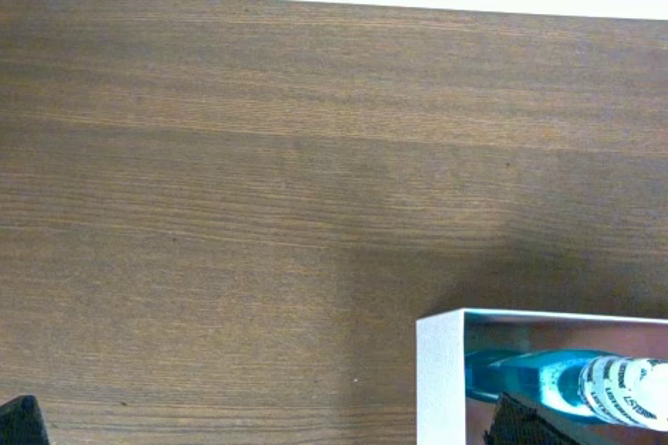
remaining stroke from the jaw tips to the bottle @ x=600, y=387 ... 4.1 inches.
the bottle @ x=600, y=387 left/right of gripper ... Right.
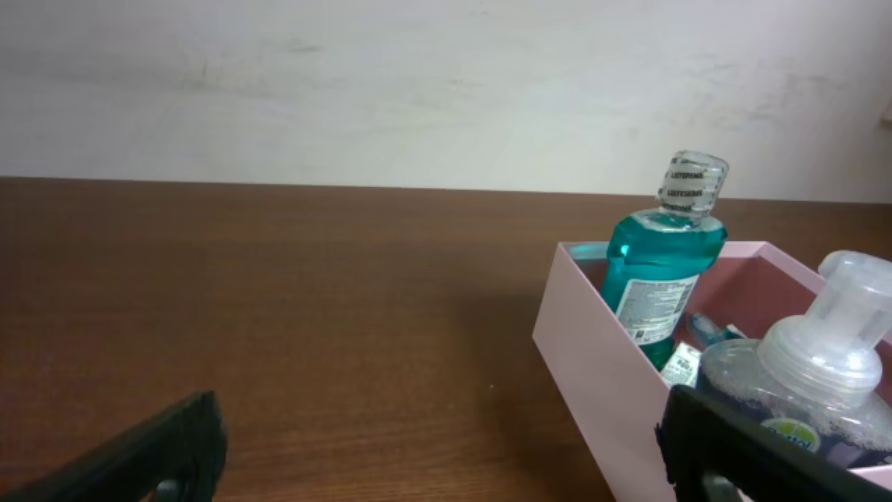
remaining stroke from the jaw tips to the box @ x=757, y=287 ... 10.2 inches.
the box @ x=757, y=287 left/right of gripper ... Right.
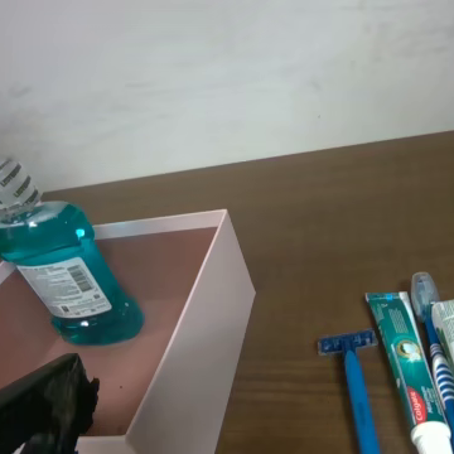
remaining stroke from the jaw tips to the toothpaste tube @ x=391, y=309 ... 7.3 inches.
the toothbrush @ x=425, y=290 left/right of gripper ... Right.
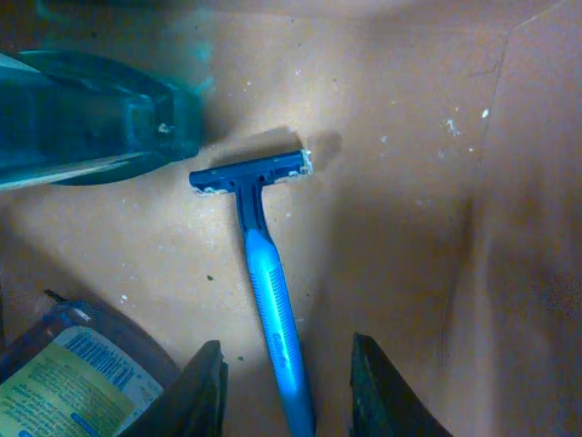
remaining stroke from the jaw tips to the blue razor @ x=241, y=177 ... 2.4 inches.
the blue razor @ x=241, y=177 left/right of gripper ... Left.
